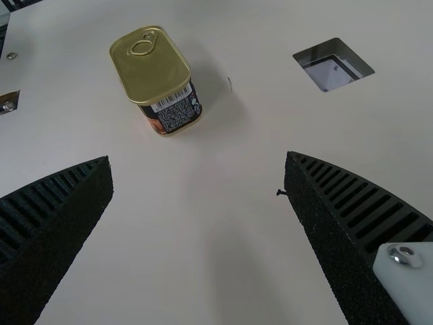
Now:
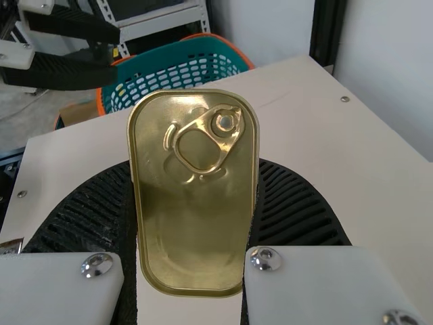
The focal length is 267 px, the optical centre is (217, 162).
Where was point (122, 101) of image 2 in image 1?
out of view
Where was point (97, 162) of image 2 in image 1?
[93, 18]
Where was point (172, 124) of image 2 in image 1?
moved
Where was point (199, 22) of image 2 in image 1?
out of view
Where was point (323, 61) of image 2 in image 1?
out of view
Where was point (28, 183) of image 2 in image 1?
[17, 48]
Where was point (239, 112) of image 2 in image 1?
moved
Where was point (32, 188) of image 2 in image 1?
[22, 50]
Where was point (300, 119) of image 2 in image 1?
out of view
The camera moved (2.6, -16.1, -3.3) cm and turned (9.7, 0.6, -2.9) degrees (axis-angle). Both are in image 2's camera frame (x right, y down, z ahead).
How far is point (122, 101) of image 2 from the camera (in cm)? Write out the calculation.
Match in image 1: out of view, so can't triangulate
Estimated depth ≈ 75.2 cm
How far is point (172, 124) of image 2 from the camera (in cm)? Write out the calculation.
Match in image 1: it moved, so can't triangulate
Estimated depth ≈ 10.1 cm
